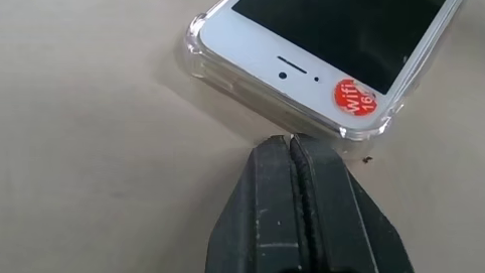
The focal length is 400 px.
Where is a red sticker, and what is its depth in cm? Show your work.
Location: (352, 99)
Edges: (337, 85), (370, 113)
Size in pixels = √((370 - 337)² + (113 - 85)²) = 43 px
Actual size ≈ 1.1 cm
Depth = focal length · actual size / size in pixels = 400 · 1.1 / 43 = 10.2 cm
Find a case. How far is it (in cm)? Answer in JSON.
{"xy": [203, 63], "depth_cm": 11.1}
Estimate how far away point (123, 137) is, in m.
0.102
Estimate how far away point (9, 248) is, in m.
0.085
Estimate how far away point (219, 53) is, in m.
0.108
